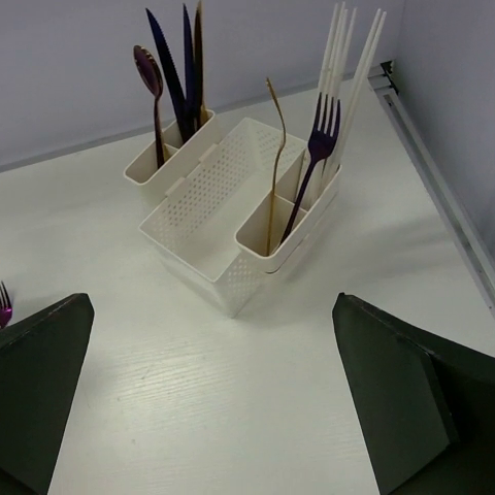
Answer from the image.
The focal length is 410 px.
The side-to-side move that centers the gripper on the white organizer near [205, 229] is 0.008 meters to the left.
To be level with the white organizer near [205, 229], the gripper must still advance 0.295 meters.
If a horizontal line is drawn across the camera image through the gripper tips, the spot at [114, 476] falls below it.
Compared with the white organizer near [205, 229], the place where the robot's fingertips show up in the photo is lower.
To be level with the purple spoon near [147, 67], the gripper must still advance 0.343 meters.
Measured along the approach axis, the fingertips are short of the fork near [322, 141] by 0.215 meters.
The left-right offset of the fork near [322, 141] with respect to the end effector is 0.095 meters to the right.
